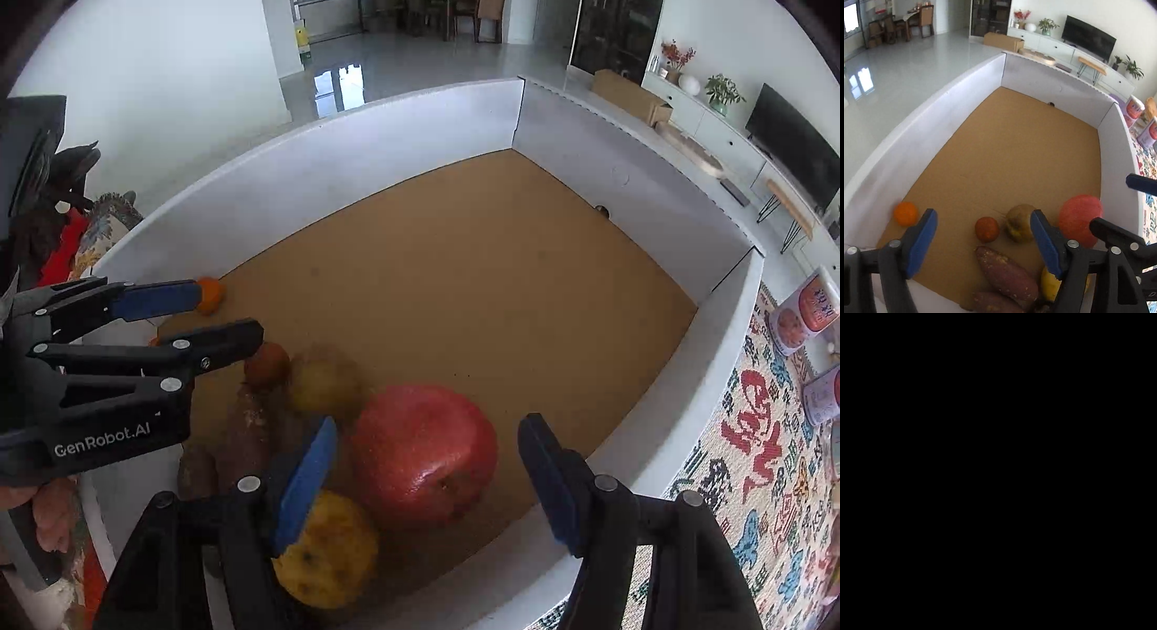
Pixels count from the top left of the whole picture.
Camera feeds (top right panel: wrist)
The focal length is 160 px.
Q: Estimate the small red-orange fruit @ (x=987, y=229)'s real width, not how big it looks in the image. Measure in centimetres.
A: The estimated width of the small red-orange fruit @ (x=987, y=229) is 2.9 cm.
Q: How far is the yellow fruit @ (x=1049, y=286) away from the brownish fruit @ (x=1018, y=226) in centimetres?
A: The straight-line distance between the yellow fruit @ (x=1049, y=286) and the brownish fruit @ (x=1018, y=226) is 8.1 cm.
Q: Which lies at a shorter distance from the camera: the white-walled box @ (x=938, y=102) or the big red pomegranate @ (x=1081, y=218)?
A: The nearer to the camera, of the white-walled box @ (x=938, y=102) and the big red pomegranate @ (x=1081, y=218), is the big red pomegranate.
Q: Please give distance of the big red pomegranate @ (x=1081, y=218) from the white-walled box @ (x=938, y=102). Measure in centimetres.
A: The direct distance between the big red pomegranate @ (x=1081, y=218) and the white-walled box @ (x=938, y=102) works out to 21.1 cm.
